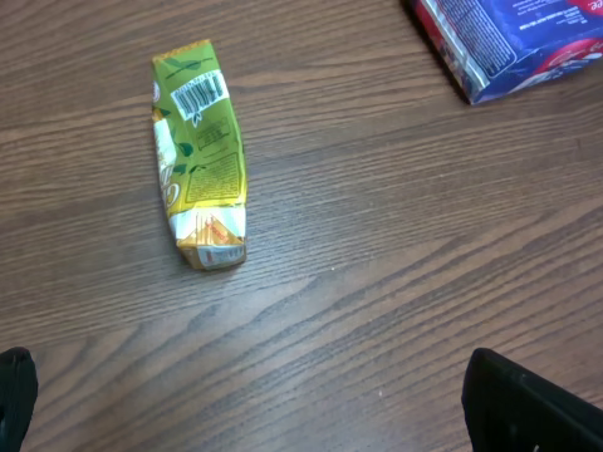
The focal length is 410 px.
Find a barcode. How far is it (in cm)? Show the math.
Location: (204, 92)
Edge pixels: (180, 111), (224, 82)
Size in pixels = sqrt((224 - 180)^2 + (111 - 82)^2) = 53 px
Physical size ≈ 3.1 cm
Depth = focal length * physical size / size in pixels = 410 * 3.1 / 53 = 24.0 cm
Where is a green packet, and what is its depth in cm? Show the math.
Location: (197, 136)
Edge pixels: (188, 46), (213, 268)
Size in pixels = sqrt((213 - 188)^2 + (268 - 46)^2) = 223 px
Physical size ≈ 13.5 cm
Depth = focal length * physical size / size in pixels = 410 * 13.5 / 223 = 24.8 cm
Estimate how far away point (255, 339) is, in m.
0.261
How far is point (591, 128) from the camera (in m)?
0.318
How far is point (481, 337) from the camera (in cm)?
26.8
